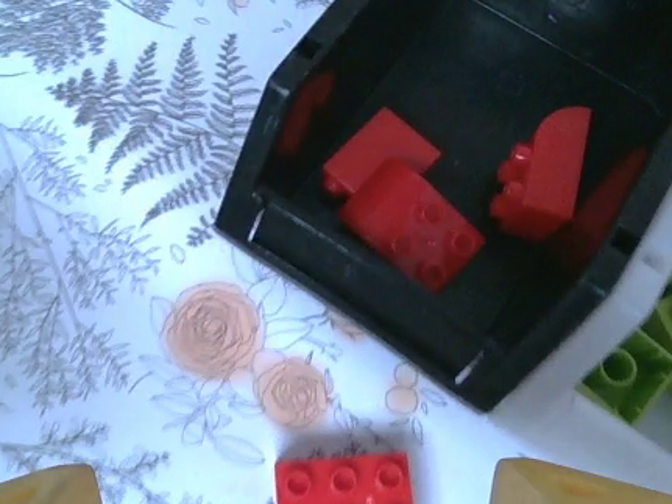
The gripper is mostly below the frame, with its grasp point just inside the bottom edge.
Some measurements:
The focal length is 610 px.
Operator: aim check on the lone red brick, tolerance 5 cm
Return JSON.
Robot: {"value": false}
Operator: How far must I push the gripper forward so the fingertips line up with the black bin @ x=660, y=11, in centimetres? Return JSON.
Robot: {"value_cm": 18.2}
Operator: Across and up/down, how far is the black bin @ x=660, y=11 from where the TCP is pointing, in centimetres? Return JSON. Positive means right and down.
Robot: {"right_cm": 14.4, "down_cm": -6.0}
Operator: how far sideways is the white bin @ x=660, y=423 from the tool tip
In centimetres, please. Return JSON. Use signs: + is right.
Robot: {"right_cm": 14.3}
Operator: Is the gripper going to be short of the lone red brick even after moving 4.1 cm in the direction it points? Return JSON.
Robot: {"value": true}
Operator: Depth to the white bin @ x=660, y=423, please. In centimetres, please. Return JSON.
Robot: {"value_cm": 23.3}
